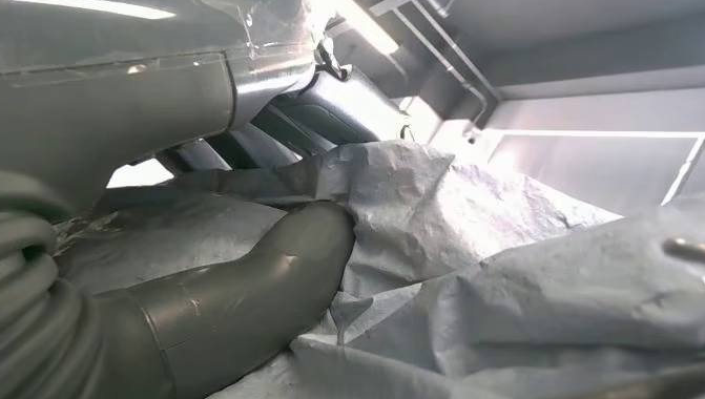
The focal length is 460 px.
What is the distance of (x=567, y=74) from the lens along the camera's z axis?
3038 mm

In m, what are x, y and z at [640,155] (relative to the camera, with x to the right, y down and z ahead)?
(1.810, -0.275, 2.782)

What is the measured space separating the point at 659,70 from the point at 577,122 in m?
0.67

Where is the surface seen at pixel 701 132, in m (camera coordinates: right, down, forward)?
(1.961, -0.376, 2.471)

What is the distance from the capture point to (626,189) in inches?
108.68

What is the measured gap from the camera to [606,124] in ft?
9.71

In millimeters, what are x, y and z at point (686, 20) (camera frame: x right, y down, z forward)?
(1869, -1003, 2485)

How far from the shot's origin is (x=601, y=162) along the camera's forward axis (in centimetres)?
297.9

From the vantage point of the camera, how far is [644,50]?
2.63 m

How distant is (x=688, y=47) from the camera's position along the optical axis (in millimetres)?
2433

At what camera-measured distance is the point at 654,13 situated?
252.2 cm

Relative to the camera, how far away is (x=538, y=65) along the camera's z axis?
10.743 feet

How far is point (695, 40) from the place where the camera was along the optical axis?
95.24 inches
